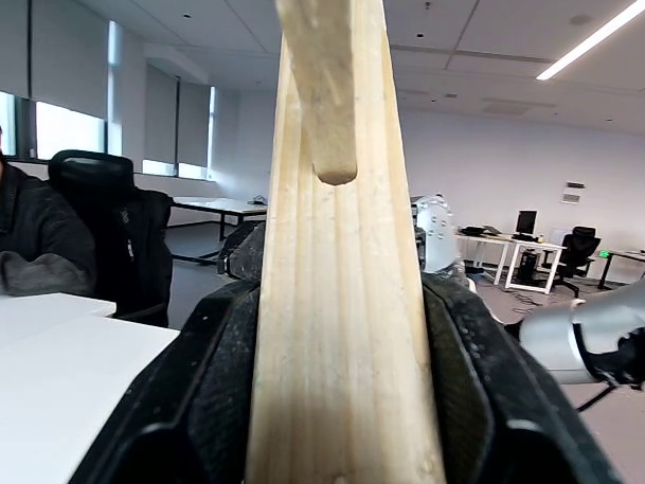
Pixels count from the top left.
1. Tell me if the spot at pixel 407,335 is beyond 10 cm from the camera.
No
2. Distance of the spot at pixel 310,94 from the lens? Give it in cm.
About 6.6 cm from the camera.
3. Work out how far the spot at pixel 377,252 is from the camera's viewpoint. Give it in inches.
About 3.0 in.
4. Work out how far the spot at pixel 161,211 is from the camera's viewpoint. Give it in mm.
Somewhere near 1215 mm.
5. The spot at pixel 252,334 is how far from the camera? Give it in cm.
That's 7.2 cm.
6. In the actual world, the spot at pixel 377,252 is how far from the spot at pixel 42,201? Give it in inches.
Somewhere around 43.4 in.
